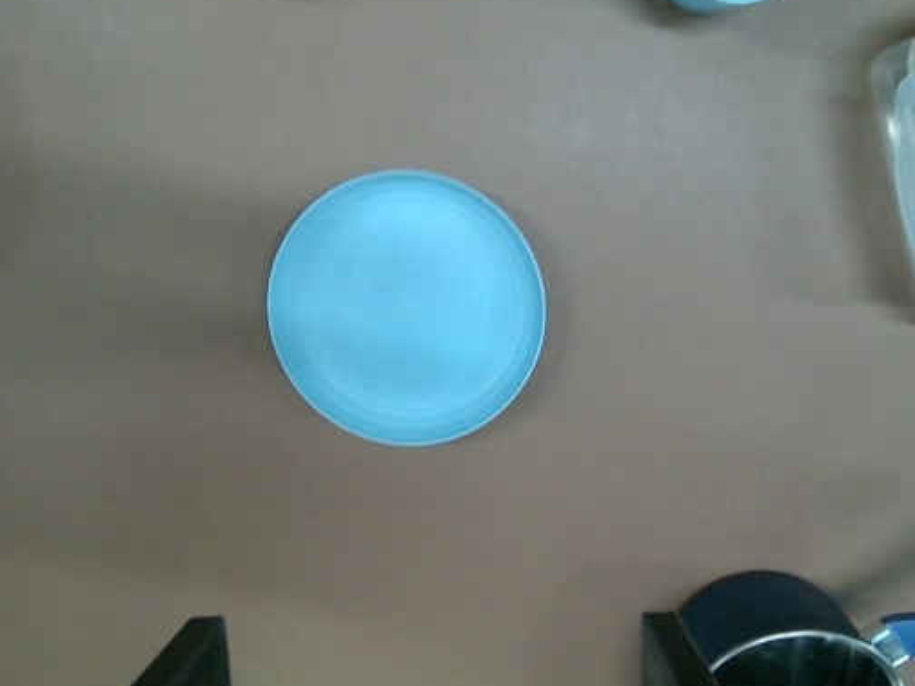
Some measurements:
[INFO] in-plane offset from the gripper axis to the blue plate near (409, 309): Left by 4.1 cm and up by 6.1 cm
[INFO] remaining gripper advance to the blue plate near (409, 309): 36.7 cm
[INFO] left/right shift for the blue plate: Left by 4.1 cm
